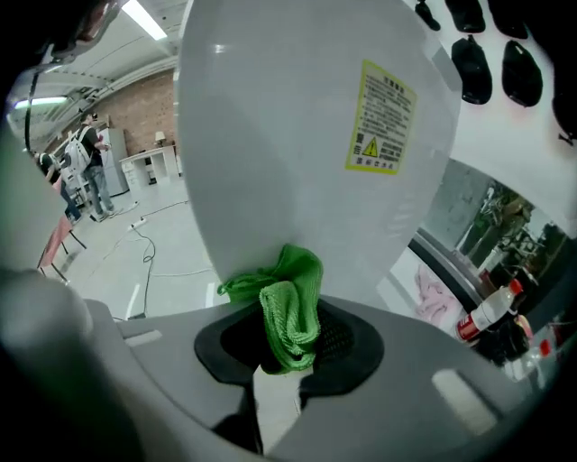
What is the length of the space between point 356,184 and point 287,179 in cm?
5.0

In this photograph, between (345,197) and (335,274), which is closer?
(345,197)

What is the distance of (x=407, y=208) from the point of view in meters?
0.13

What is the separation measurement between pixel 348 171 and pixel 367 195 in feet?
0.10

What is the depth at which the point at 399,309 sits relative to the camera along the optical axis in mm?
264

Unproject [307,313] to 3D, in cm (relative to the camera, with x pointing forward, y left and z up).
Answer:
(8.1, -1.1, -5.6)

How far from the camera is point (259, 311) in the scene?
78 millimetres

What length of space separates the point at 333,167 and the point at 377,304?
36.6 centimetres

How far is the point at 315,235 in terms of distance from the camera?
101 millimetres

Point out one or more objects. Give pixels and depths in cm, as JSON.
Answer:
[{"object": "green cloth", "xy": [287, 310], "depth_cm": 8.2}, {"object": "yellow warning label", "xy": [381, 122], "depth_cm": 6.3}]

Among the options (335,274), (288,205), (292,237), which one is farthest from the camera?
(335,274)

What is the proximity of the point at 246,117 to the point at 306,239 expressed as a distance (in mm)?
83

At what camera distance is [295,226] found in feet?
0.29

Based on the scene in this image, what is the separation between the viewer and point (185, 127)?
4.1cm

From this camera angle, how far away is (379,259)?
17.2 centimetres

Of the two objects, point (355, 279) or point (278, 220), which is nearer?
point (278, 220)

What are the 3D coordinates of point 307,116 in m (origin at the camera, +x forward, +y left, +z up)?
(0.054, -0.008, 0.053)

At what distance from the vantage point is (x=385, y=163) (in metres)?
0.08
